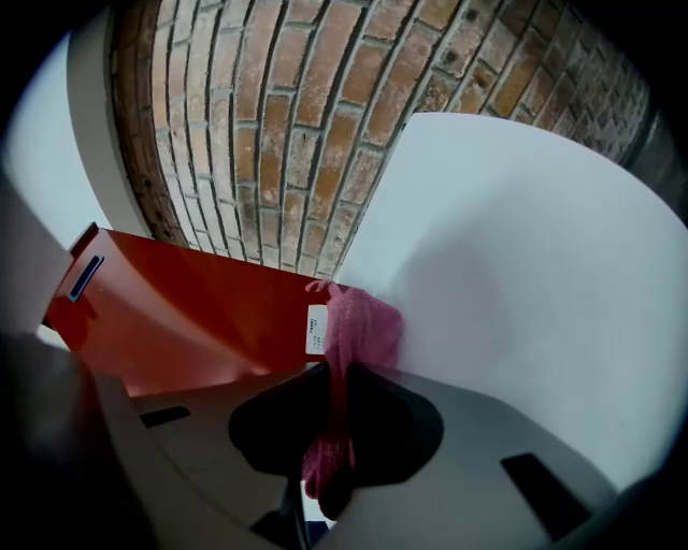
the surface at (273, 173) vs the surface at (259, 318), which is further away The surface at (273, 173).
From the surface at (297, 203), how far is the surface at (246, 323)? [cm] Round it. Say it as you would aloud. Thirty centimetres.
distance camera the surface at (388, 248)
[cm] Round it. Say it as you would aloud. Twenty-one centimetres.
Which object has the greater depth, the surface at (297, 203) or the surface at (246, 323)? The surface at (297, 203).
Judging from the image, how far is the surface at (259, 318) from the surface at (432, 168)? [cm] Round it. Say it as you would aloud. Twenty-three centimetres.
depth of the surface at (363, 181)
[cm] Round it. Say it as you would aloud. Twenty-nine centimetres.
